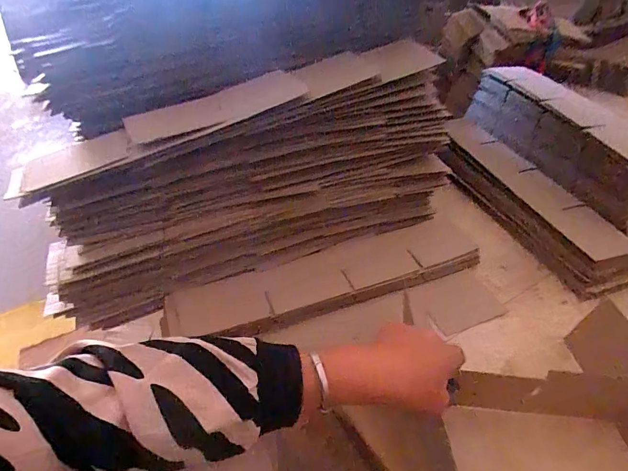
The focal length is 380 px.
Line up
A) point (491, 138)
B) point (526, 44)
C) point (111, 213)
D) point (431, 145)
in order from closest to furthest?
point (111, 213)
point (431, 145)
point (491, 138)
point (526, 44)

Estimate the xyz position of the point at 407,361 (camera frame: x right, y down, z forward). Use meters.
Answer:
(0.085, 0.115, 0.348)

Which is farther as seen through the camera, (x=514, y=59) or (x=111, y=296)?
(x=514, y=59)

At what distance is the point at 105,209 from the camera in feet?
1.713

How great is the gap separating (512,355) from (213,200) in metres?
0.476

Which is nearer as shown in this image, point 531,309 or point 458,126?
point 531,309

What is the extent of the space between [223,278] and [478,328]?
0.395 metres

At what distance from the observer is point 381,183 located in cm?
65.2

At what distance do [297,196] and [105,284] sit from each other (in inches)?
11.88

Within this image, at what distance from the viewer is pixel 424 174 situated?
27.14 inches

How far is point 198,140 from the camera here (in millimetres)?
497

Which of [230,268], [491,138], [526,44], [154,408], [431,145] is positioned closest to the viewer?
[154,408]

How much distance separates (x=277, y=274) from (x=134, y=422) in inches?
14.68

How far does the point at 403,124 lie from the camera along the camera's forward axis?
64.9cm

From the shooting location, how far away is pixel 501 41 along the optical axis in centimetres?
123.4

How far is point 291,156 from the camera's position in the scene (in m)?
0.572

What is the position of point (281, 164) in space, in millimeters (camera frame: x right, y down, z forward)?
(-48, -105, 569)

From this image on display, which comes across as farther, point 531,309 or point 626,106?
point 626,106

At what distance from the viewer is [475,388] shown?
420mm

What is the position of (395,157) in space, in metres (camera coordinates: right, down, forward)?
(0.140, -0.135, 0.657)

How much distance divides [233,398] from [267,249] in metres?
0.333

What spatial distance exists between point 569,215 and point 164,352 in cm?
75.6

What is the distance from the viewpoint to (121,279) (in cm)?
53.8
